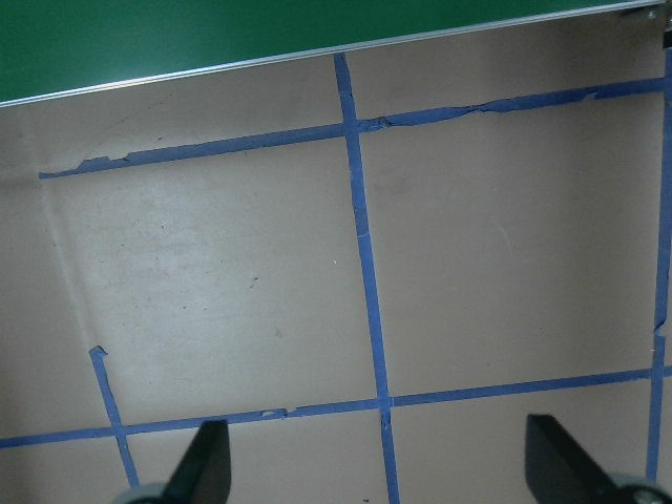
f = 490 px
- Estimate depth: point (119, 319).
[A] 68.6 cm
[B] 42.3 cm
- B
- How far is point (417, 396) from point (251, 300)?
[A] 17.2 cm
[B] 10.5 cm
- A
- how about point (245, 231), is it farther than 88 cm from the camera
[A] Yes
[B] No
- B
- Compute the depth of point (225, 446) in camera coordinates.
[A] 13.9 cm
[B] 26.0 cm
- A
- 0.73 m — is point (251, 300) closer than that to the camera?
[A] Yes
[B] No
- A
